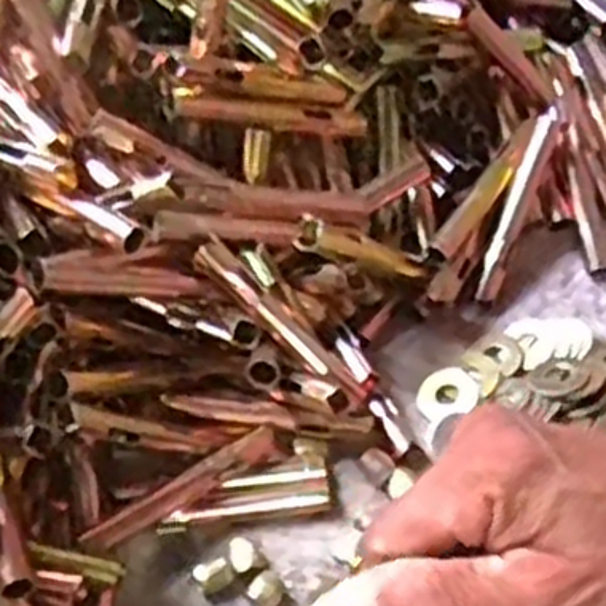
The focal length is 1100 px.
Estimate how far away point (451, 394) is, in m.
0.445
